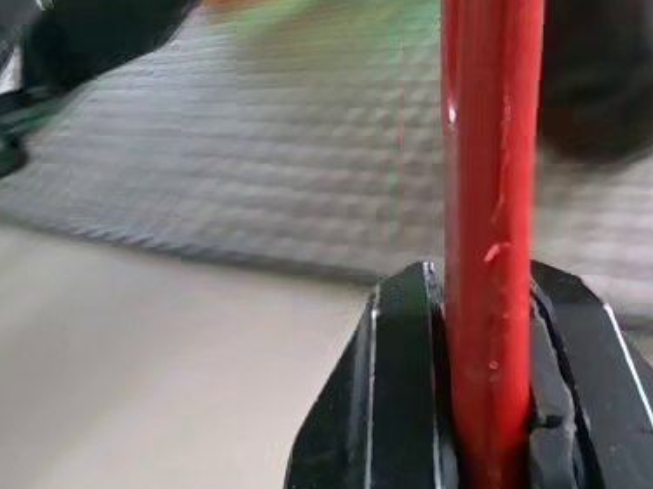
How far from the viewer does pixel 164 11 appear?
20.5 centimetres

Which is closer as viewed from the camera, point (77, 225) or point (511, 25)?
point (511, 25)

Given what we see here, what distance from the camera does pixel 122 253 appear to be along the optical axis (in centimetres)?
28.6

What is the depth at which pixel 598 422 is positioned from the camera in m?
0.060

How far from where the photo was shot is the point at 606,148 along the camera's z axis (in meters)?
0.199

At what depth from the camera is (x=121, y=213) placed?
0.305 m

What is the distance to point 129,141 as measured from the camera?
348mm

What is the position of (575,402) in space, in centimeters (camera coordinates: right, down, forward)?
(2.3, 1.5, 6.3)

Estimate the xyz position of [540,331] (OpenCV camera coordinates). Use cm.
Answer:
(2.2, 0.9, 7.0)

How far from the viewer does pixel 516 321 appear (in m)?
0.060

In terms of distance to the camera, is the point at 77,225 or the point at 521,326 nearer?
the point at 521,326

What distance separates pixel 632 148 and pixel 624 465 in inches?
6.45

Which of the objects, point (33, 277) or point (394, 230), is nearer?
point (394, 230)

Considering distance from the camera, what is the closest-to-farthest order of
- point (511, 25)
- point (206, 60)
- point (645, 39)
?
point (511, 25) → point (645, 39) → point (206, 60)

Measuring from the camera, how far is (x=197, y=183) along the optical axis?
0.295 m

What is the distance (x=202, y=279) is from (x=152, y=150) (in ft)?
0.343

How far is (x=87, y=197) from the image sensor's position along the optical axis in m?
0.327

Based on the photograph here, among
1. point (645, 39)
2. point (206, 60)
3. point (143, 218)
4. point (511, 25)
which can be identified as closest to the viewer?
point (511, 25)

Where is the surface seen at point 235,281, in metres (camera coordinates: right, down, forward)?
(-0.031, 0.013, 0.246)

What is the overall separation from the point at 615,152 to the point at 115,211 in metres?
0.210

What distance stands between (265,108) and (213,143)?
29 millimetres

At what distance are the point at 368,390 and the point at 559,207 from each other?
0.156 metres

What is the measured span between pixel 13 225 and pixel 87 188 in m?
0.042
